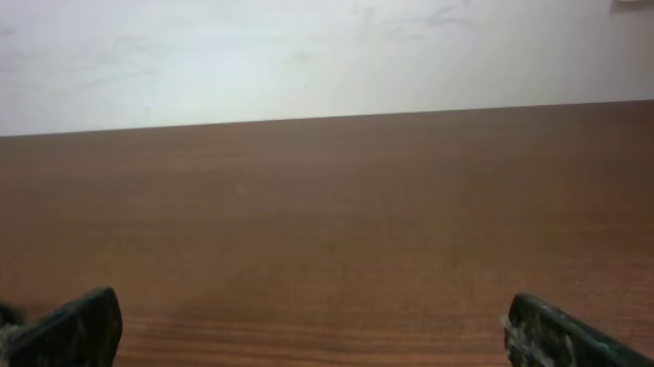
[request] Please determine whether point (184, 319) is closer to the camera than point (256, 63). Answer in JSON.
[reply] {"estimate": true}
[request] What's the distance between point (293, 209) and point (319, 292) in millimeters? No need to be exact. Answer in JSON.
[reply] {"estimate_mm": 121}
[request] closer to camera: point (293, 209) or point (562, 93)? Answer in JSON.
[reply] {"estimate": "point (293, 209)"}
[request] Give the 3D distance separating point (251, 82) and point (256, 63). (Unit: millimeters) No need to be exact. Answer in JSON.
[reply] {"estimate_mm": 32}
[request] From this vantage point, how far off is point (10, 3) in millimeters? No need to be exact. Answer in JSON.
[reply] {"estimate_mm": 561}
[request] How far apart are point (10, 3) and point (562, 93) in real space, point to point in millimeters? No need to be exact. Answer in JSON.
[reply] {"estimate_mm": 823}
